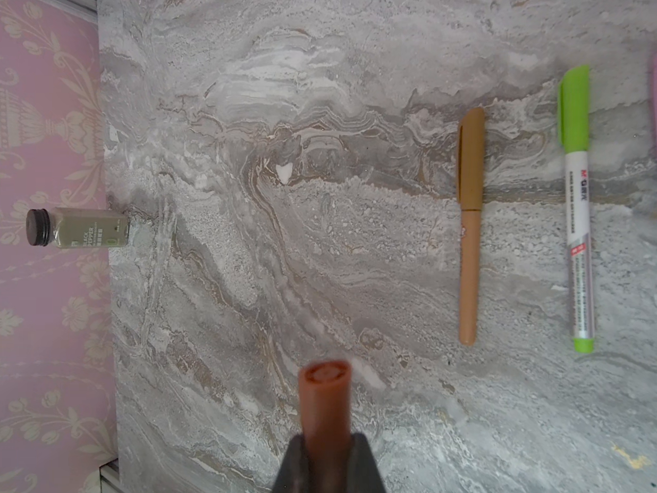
### If I'm looking through this camera, how far away is the reddish-brown cap at (324, 399) in centimetres? Answer in a sentence.
The reddish-brown cap at (324, 399) sits about 8.0 cm away.

### Estimate the distance between the camera and the spot at pixel (352, 126). [centimetres] Tell me briefly.
Estimated at 28.5 cm.

### In three-dimensional space, how far apart are the reddish-brown cap at (324, 399) and the spot at pixel (313, 207) in centimetres? Answer in a sentence.
I'd say 23.9 cm.

### Answer this for the image: the spot at pixel (190, 400) closer to the camera than the spot at pixel (399, 151)?
No.

### depth of the spot at pixel (148, 175)
[centimetres] Tell me briefly.
47.7 cm from the camera.

### The spot at pixel (545, 458) closer than 47 cm to the lens?
Yes.

### Along the viewing direction, how far away is the spot at pixel (313, 207) in centimetres? Tell me briefly.
31.0 cm, roughly.

### Estimate the distance between the camera and the spot at pixel (499, 148). [centimetres] Answer in a sentence.
The camera is 22.1 cm from the spot at pixel (499, 148).

